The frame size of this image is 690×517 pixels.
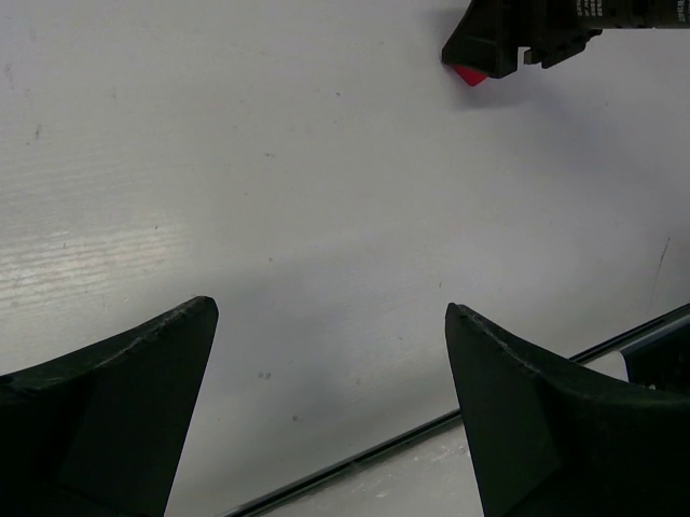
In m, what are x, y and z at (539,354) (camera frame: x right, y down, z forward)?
(0.044, 0.021, 0.095)

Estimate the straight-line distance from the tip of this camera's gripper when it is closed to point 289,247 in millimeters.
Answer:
173

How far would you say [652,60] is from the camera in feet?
1.636

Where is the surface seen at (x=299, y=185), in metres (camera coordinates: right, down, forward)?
(-0.035, -0.058, 0.321)

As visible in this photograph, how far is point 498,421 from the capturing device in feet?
0.319

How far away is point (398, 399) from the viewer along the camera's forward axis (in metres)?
0.348

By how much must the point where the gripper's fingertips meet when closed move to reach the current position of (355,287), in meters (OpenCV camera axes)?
(0.014, 0.003, 0.187)

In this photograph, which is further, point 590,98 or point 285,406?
point 590,98

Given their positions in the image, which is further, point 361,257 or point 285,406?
point 361,257

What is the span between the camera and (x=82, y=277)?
0.864 ft

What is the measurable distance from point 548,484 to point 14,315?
11.45 inches

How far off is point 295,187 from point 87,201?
0.453 ft

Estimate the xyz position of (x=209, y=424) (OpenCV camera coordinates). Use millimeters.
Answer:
(-93, 112, 289)

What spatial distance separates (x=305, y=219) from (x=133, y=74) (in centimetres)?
15.1

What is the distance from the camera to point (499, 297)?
39.3 centimetres

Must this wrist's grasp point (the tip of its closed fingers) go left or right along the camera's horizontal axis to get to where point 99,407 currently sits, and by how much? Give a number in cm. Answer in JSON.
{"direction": "left", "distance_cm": 4.2}

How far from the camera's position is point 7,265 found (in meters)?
0.248

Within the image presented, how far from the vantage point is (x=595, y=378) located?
81 mm

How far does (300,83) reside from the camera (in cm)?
32.4

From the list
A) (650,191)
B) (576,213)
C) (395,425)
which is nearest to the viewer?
(395,425)

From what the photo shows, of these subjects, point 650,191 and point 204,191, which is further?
point 650,191

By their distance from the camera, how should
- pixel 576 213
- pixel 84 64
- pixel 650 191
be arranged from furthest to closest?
1. pixel 650 191
2. pixel 576 213
3. pixel 84 64

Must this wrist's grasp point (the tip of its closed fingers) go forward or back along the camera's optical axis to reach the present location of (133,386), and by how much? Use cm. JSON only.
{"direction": "back", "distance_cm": 5.5}

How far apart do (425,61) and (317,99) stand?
112mm

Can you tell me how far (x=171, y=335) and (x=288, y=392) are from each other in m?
0.211

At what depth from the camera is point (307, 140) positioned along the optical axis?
0.325 metres

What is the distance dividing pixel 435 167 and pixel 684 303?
379 mm
